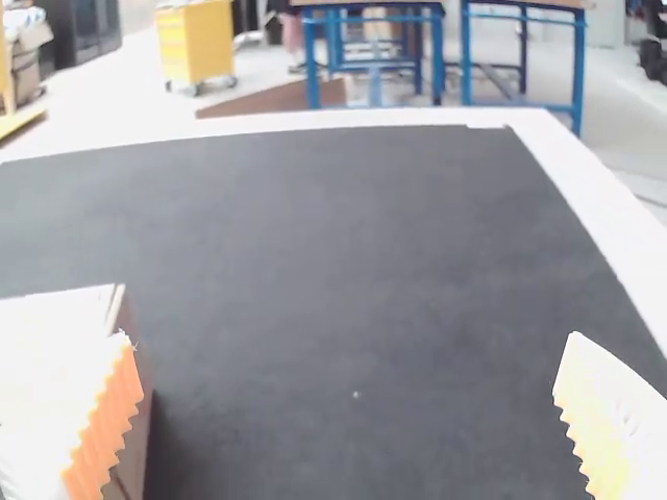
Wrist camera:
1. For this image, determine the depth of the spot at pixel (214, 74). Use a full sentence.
The camera sees the spot at pixel (214, 74) at a depth of 190.7 inches.
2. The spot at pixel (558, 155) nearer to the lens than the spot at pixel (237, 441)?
no
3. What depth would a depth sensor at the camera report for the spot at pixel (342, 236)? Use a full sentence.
The spot at pixel (342, 236) has a depth from the camera of 23.6 inches.
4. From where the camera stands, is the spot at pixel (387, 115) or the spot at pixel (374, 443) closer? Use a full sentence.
The nearer to the camera, of the spot at pixel (387, 115) and the spot at pixel (374, 443), is the spot at pixel (374, 443).
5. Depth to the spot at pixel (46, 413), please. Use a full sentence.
The estimated depth of the spot at pixel (46, 413) from the camera is 9.9 inches.
